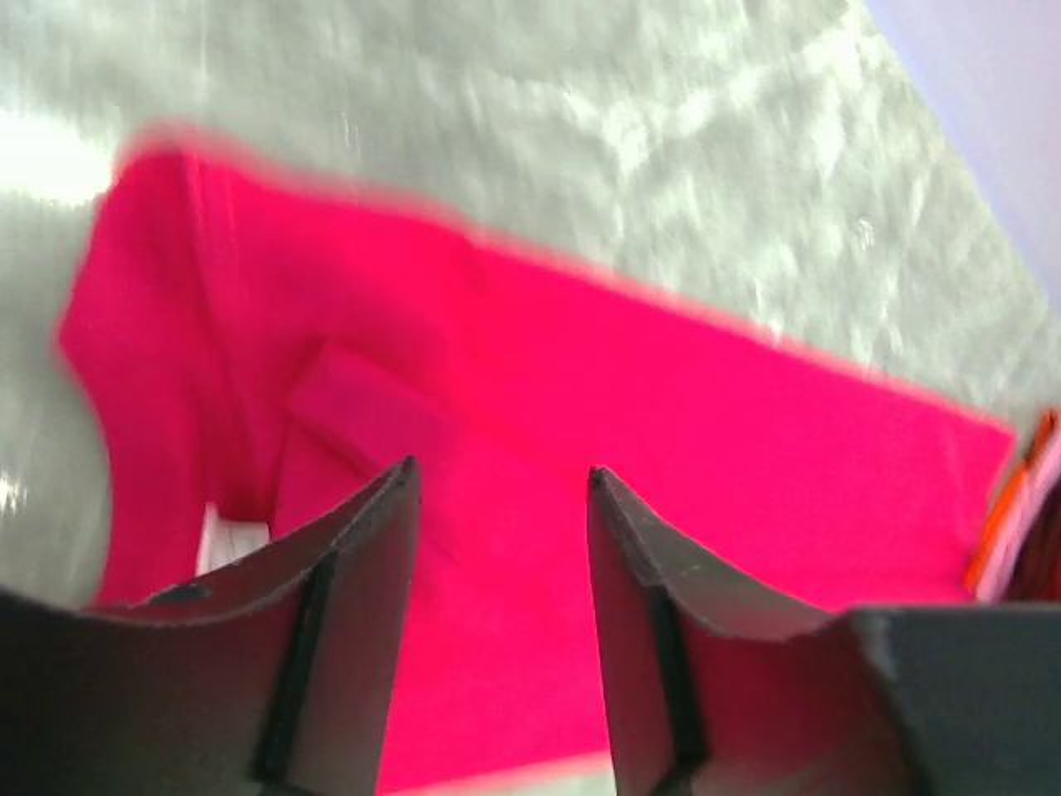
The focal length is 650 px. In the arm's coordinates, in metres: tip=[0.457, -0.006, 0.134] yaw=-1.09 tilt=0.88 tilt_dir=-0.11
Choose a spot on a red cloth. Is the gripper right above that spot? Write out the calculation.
Red cloth: at (274, 335)
Where the gripper would land: (351, 402)
Gap right in the picture: about -0.027 m
Gap up in the picture: about 0.026 m
Picture right, in the arm's axes = (cos(yaw), sin(yaw)) = (cos(-1.09), sin(-1.09)) = (0.462, -0.887)
Picture up, in the arm's axes = (-sin(yaw), cos(yaw)) = (0.887, 0.462)
Move = gap right * picture right + gap up * picture up = -0.027 * (0.462, -0.887) + 0.026 * (0.887, 0.462) = (0.011, 0.036) m
Goal = tip + move = (0.457, -0.006) + (0.011, 0.036) = (0.468, 0.030) m
Distance to move = sqrt(0.011^2 + 0.036^2) = 0.038 m
Lined up (within 0.02 m)? 0.038 >= 0.02, so no
